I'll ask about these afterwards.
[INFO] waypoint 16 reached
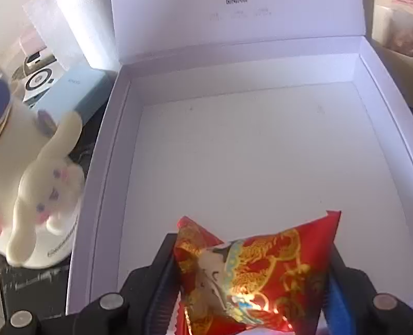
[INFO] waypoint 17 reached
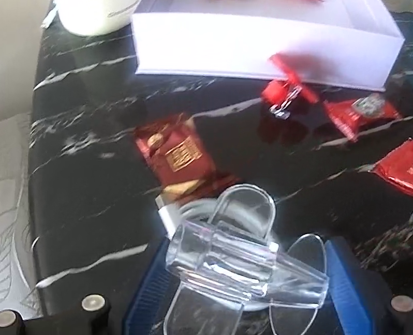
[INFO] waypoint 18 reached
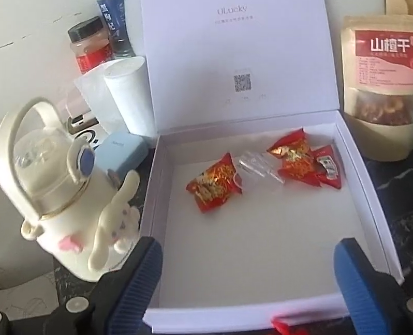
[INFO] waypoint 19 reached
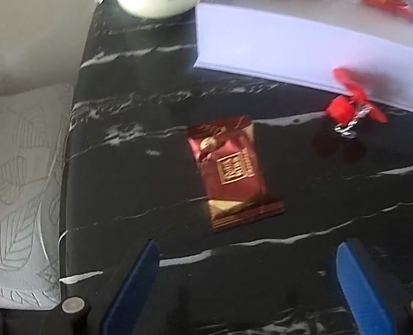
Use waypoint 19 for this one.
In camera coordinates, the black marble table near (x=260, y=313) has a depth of 15.1 centimetres.
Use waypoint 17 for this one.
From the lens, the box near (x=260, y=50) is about 23.2 centimetres away.
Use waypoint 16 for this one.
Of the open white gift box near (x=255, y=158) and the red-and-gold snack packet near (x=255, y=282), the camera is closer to the red-and-gold snack packet.
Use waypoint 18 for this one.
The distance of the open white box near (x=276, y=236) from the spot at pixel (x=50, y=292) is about 58.7 centimetres.
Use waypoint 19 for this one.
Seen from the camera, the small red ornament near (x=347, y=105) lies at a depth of 19.4 centimetres.
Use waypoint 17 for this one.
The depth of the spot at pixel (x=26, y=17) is 53.2 centimetres.
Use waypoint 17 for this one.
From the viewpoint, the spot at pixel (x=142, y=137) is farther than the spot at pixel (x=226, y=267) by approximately 10.7 centimetres.
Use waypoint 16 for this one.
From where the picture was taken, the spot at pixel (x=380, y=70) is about 21.4 centimetres away.
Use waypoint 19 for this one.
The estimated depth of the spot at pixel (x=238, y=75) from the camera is 24.0 centimetres.
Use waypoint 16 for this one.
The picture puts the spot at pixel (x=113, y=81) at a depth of 32.8 centimetres.
